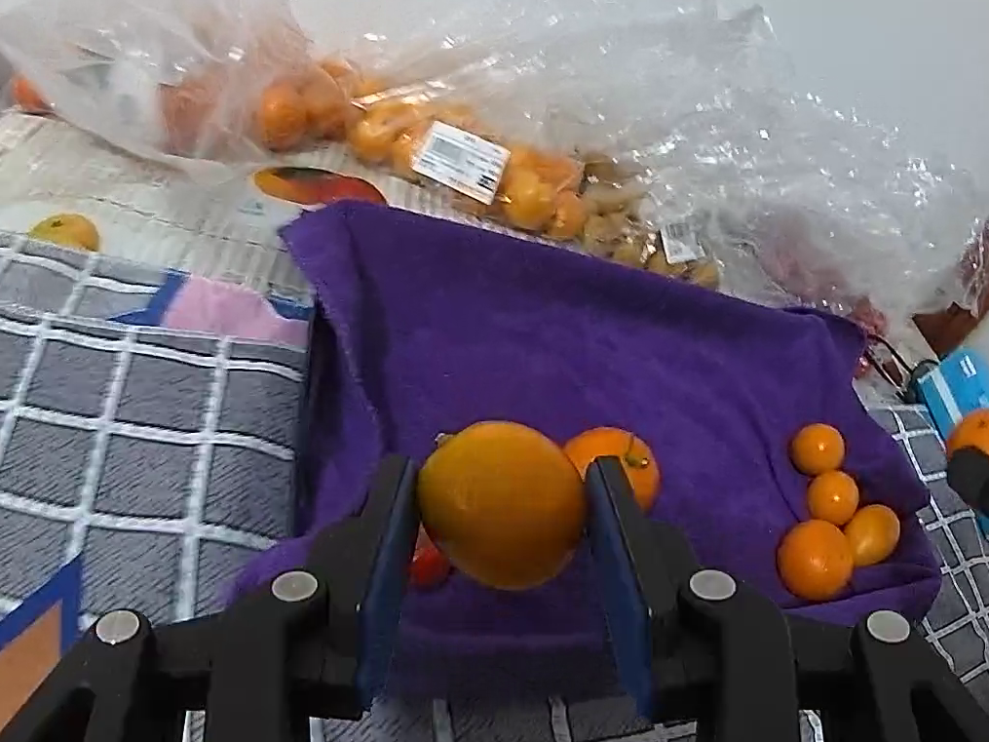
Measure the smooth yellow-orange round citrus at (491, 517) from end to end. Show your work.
Physical size ≈ 3.0 cm
Edges: (455, 567), (550, 439)
Apparent size = sqrt((550 - 455)^2 + (567 - 439)^2) = 159 px
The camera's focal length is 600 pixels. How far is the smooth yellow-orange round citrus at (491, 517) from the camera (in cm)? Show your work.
Depth = focal length * physical size / apparent size = 600 * 3.0 / 159 = 11.3 cm
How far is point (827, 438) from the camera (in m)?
0.30
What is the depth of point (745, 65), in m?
0.41
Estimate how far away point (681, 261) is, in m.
0.39
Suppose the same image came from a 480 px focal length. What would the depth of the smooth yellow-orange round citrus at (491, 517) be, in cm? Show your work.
Depth = focal length * physical size / apparent size = 480 * 3.0 / 159 = 9.1 cm
